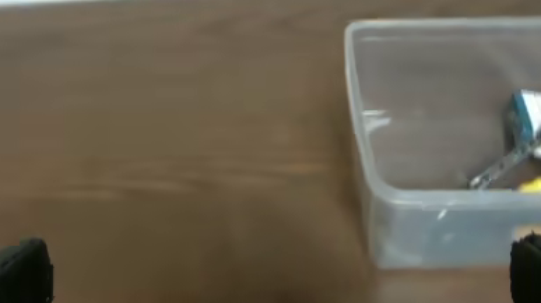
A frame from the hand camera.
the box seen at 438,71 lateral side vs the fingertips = right
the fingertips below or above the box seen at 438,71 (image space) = below
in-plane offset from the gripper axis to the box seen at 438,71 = right: 137 mm; down: 94 mm
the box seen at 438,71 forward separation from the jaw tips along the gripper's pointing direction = 320 mm
